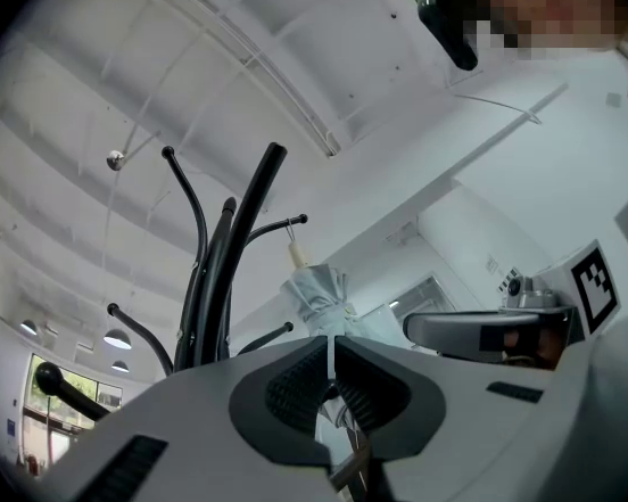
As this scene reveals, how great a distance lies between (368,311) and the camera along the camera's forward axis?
2839 millimetres

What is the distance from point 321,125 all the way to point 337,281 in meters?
1.983

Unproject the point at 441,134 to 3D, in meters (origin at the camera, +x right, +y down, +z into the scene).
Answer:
(1.033, -0.982, 1.038)

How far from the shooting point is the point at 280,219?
2.030 meters

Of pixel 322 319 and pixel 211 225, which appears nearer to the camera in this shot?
pixel 322 319

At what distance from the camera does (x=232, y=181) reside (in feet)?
6.838

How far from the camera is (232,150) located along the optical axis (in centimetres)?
185.1

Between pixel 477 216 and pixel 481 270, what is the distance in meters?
0.724

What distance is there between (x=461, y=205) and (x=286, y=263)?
1569 millimetres

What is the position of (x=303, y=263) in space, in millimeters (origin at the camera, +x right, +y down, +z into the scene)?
(-17, 20, 269)

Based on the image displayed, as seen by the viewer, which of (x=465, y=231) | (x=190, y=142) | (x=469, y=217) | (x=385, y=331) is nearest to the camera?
(x=469, y=217)

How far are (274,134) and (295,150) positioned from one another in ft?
1.002

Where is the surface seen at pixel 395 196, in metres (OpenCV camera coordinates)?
(0.564, -0.389, 1.093)

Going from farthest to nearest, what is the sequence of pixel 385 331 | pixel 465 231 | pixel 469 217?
pixel 385 331 → pixel 465 231 → pixel 469 217

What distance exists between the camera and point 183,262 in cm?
284.1

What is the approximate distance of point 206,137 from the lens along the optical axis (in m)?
1.655

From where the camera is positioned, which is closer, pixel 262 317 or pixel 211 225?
pixel 262 317

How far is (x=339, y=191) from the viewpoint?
1525 millimetres

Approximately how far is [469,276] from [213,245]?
250.4 cm

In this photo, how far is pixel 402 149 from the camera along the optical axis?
4.155ft

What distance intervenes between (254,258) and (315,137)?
62.18 inches

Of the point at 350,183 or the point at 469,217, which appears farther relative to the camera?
the point at 350,183

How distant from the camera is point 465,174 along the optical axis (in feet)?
2.735
